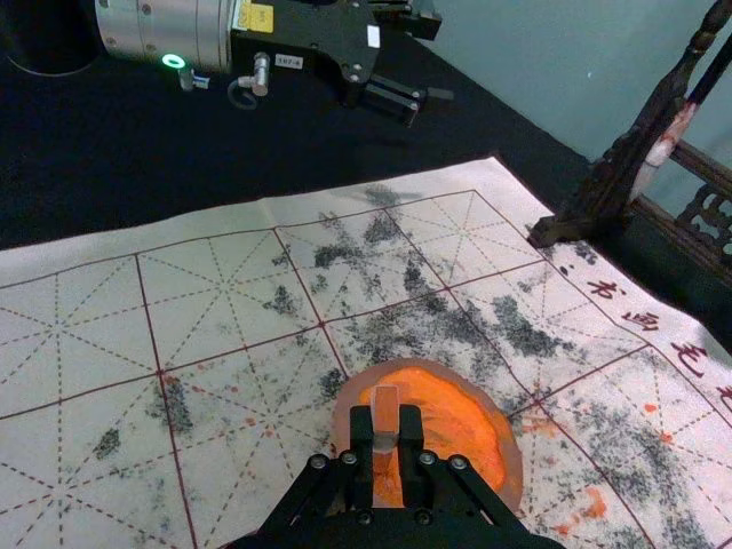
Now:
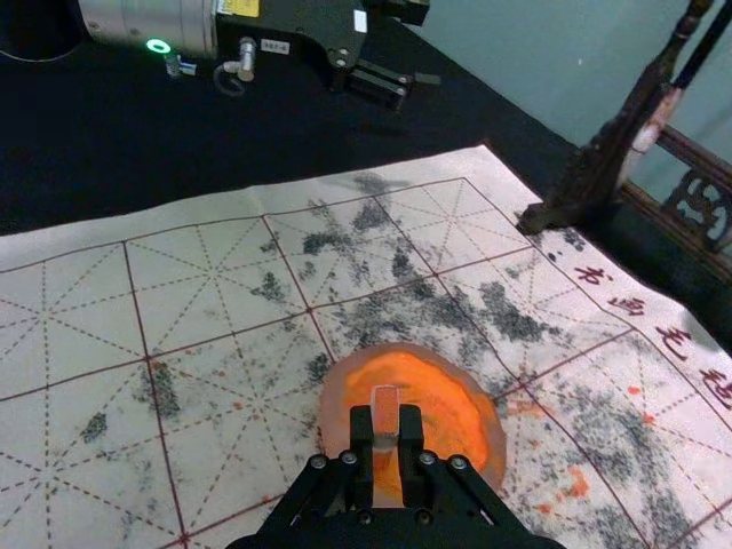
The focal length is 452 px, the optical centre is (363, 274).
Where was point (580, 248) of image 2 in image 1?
[592, 262]
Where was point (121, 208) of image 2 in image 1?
[133, 220]
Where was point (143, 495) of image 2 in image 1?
[156, 514]
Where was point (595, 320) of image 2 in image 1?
[609, 336]
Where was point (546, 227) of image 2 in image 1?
[557, 240]
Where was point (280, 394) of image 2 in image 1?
[294, 409]
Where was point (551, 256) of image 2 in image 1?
[563, 270]
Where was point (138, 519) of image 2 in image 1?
[152, 538]
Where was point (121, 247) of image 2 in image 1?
[133, 260]
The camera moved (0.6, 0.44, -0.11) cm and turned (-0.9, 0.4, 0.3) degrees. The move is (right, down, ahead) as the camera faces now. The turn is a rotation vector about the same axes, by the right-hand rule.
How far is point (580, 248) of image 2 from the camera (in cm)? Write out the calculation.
Match in image 1: (592, 262)
Lens distortion: small
Without the rotation = (592, 262) rotated by (0.9, -0.4, -0.3) degrees = (588, 254)
Shift in x = 588 - 580 = 8 px, too small to triangulate
Estimated depth ≈ 36.9 cm
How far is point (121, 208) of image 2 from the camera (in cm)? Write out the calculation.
Match in image 1: (133, 220)
Lens distortion: small
Without the rotation = (133, 220) rotated by (0.9, -0.4, -0.3) degrees = (128, 214)
Shift in x = 128 - 121 = 7 px, too small to triangulate
Estimated depth ≈ 33.4 cm
